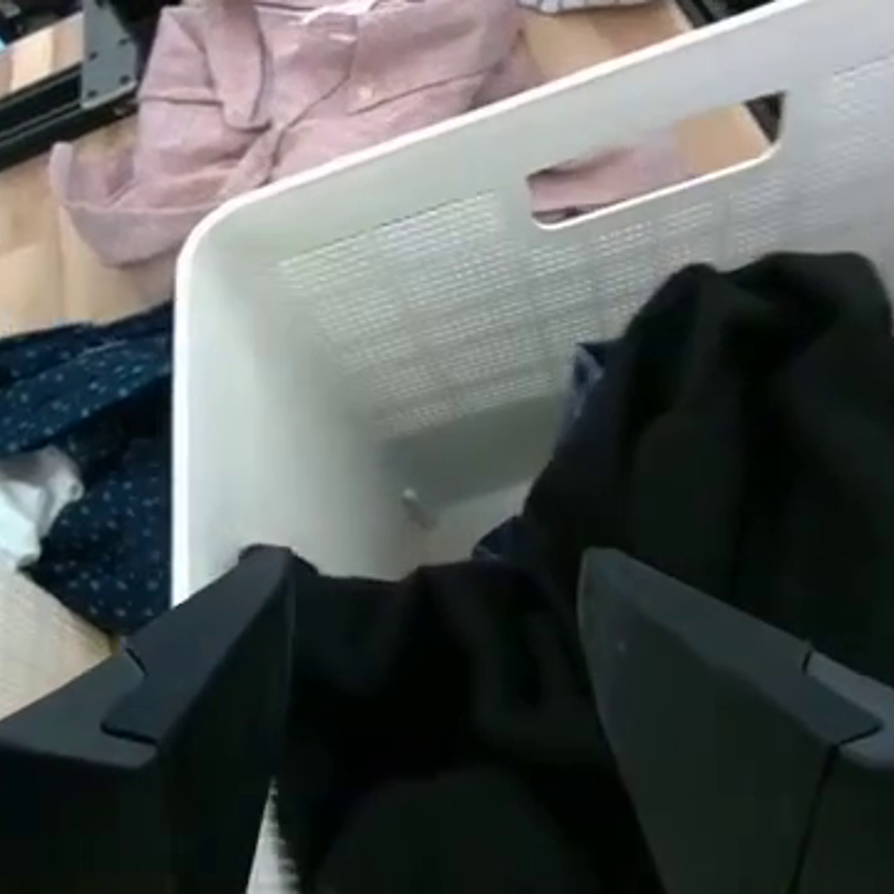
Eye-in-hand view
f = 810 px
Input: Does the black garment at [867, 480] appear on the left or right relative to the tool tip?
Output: That's right.
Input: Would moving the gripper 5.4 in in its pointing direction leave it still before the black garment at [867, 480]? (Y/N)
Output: N
